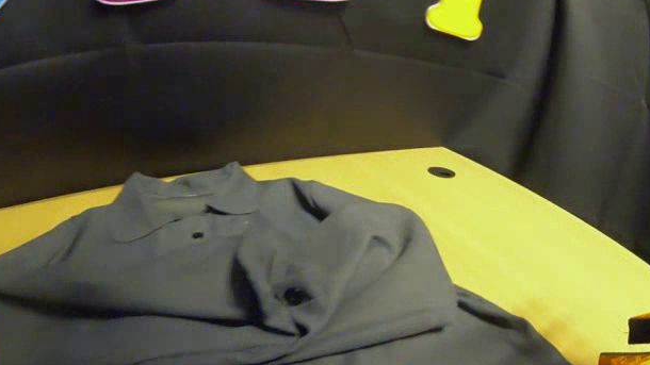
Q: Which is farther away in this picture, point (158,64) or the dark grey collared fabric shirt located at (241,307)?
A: Point (158,64).
